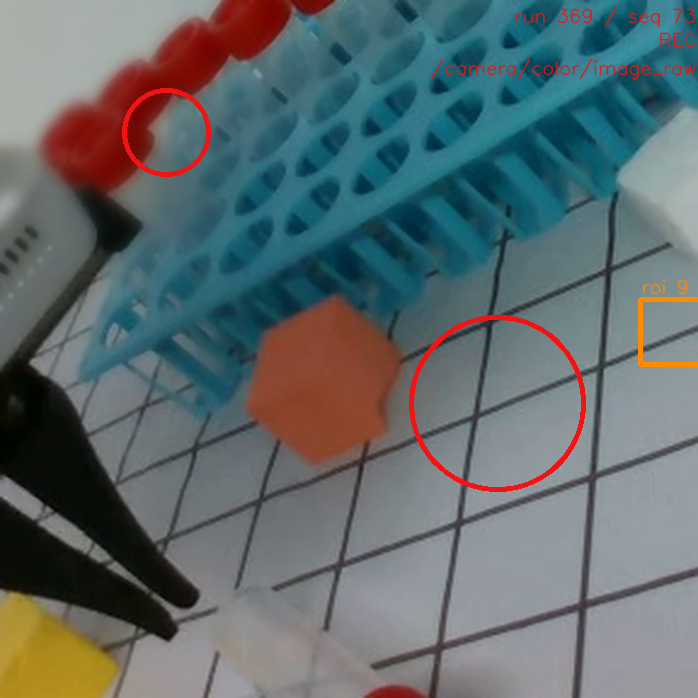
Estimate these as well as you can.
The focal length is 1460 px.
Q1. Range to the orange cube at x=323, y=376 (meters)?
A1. 0.441

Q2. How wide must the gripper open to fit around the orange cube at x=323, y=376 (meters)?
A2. 0.051

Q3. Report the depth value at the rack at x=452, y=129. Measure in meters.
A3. 0.469

